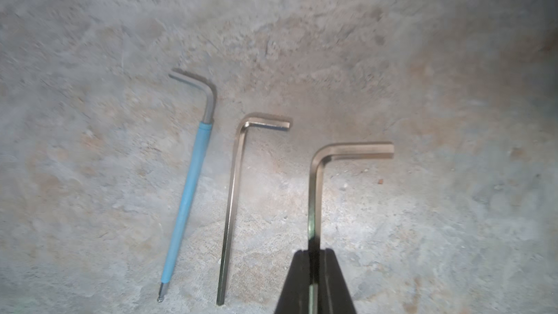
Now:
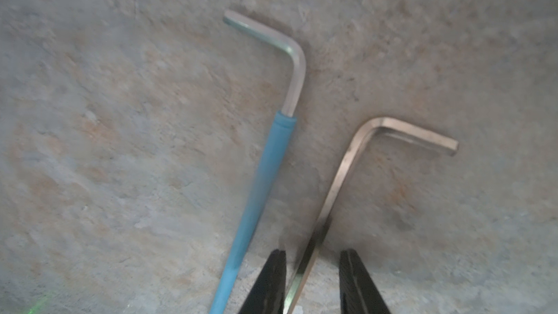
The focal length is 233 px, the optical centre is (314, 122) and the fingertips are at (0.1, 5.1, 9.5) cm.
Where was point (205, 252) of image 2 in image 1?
[161, 220]
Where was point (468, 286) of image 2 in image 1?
[329, 223]
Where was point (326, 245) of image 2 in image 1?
[239, 204]
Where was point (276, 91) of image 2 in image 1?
[200, 110]
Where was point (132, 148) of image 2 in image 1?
[114, 151]
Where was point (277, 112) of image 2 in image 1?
[200, 122]
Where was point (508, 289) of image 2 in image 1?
[352, 222]
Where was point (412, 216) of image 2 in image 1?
[286, 179]
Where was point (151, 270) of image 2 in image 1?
[122, 240]
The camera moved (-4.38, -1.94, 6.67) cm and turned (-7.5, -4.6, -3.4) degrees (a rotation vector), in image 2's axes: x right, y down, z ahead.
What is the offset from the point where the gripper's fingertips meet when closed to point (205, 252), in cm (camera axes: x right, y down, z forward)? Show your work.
Same point in image 1: (161, 220)
Lens distortion: small
Without the rotation = (161, 220) rotated by (7.5, 4.6, 3.4) degrees = (188, 174)
Disparity in y = 174 - 252 = -78 px
Pixels from centre = 174 - 122 = 52 px
Depth = (focal length * move down - pixels from centre * move ahead) / disparity = (233 * (-1.94) - 52 * 6.67) / (-78) = (-452.02 - 346.84) / (-78) = -798.86 / (-78) = 10.2 cm
Right of the camera ≈ -4.8 cm
Down from the camera ≈ 5.3 cm
From the fingertips = (right, down, depth) - fingertips = (-4.8, 5.3, 10.2) - (0.1, 5.1, 9.5) = (-4.9, 0.2, 0.7) cm
Would closing now pinch that exact spot? maybe
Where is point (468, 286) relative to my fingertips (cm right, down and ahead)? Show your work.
Same point in image 1: (329, 223)
Lens distortion: small
Without the rotation = (329, 223) rotated by (7.5, 4.6, 3.4) degrees = (342, 190)
Disparity in x = 342 - 468 = -126 px
Pixels from centre = 342 - 314 = 28 px
Depth = (focal length * move right - pixels from centre * move ahead) / disparity = (233 * (-4.38) - 28 * 6.67) / (-126) = (-1020.54 - 186.76) / (-126) = -1207.3 / (-126) = 9.6 cm
Right of the camera ≈ 6.4 cm
Down from the camera ≈ 6.3 cm
From the fingertips = (right, down, depth) - fingertips = (6.4, 6.3, 9.6) - (0.1, 5.1, 9.5) = (6.3, 1.2, 0.1) cm
Would closing now pinch that exact spot? no
